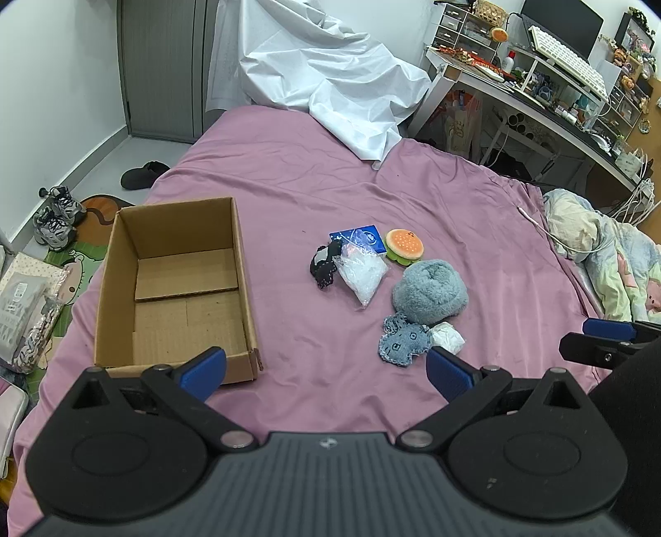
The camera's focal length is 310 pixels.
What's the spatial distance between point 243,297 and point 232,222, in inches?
5 inches

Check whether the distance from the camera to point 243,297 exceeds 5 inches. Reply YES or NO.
YES

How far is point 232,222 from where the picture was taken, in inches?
15 inches

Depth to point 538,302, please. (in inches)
19 inches

